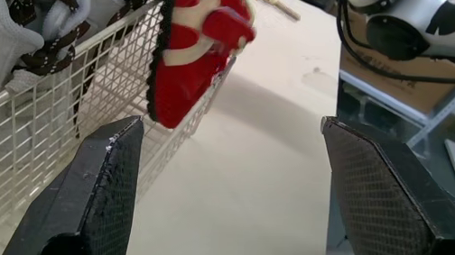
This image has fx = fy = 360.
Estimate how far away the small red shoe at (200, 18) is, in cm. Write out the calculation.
Physical size ≈ 5.6 cm
Opposite edges: (162, 4), (253, 38)
Size in pixels = sqrt((253 - 162)^2 + (38 - 4)^2) = 97 px
Distance = focal length * physical size / size in pixels = 360 * 5.6 / 97 = 20.8 cm
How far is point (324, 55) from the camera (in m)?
0.612
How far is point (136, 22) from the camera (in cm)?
23.1
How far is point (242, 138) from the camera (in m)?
0.396
